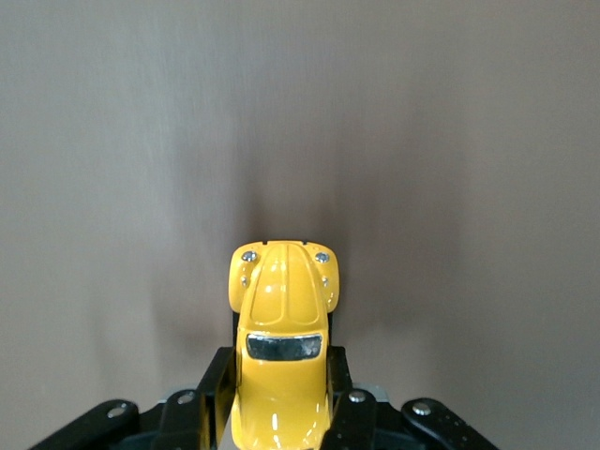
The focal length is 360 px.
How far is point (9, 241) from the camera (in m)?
0.150
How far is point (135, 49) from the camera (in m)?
0.144
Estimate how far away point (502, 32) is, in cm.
15.8
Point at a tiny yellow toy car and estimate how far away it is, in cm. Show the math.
Position in the image: (284, 281)
Edges: (236, 345), (327, 345)
Span in pixels = 327 - 236 = 91 px
Real span ≈ 3.6 cm
Distance from the camera = focal length × real span / span in pixels = 360 × 3.6 / 91 = 14.2 cm
